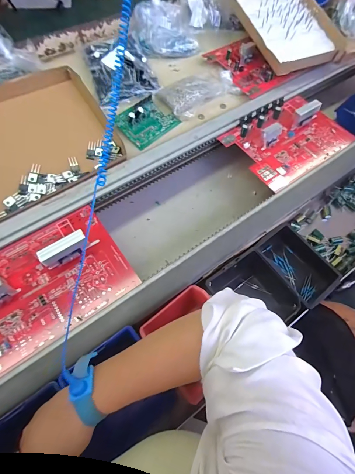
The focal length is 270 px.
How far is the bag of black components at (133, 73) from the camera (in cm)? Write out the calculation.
Endpoints: (112, 39), (131, 98)
Actual span ≈ 15.5 cm
Apparent span = √((131 - 112)² + (98 - 39)²) = 62 px
Depth = focal length × actual span / apparent span = 270 × 15.5 / 62 = 67.5 cm
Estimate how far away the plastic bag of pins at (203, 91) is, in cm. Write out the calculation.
Endpoints: (163, 103), (229, 72)
Actual span ≈ 18.5 cm
Apparent span = √((229 - 163)² + (103 - 72)²) = 73 px
Depth = focal length × actual span / apparent span = 270 × 18.5 / 73 = 68.4 cm
